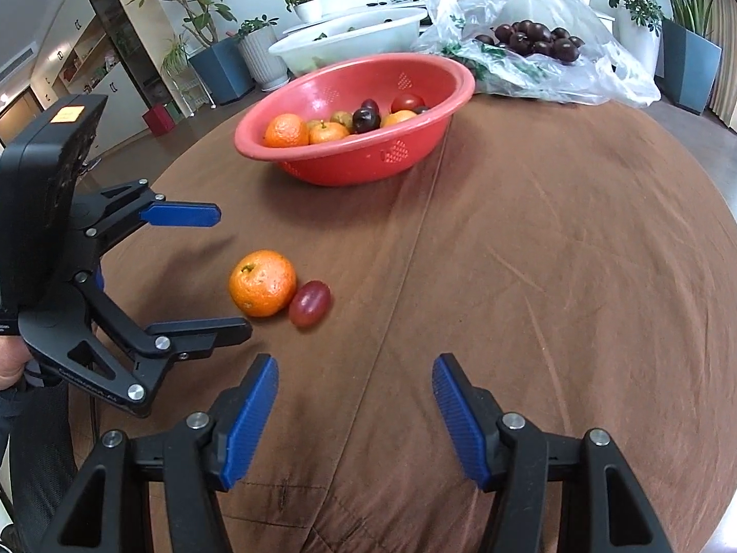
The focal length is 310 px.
[request] What displacement of the orange located at (262, 283), in camera-frame left/right, up/down and forward/back, would make it coincide with the small red grape tomato located at (308, 303)? [cm]
[reply] Right 2.5 centimetres / down 1.0 centimetres / back 0.0 centimetres
[request] Direction in the image for moving the small red grape tomato located at (308, 303) to the red colander bowl located at (384, 160)? Answer up or down.
[reply] Up
[request] The red colander bowl located at (384, 160) stays put; if you carried the orange located at (262, 283) there, would you move it right or left across the image?
[reply] Right
[request] Is the small red grape tomato located at (308, 303) narrow enough to fit in a gripper that opens to 4 centimetres?
[reply] Yes
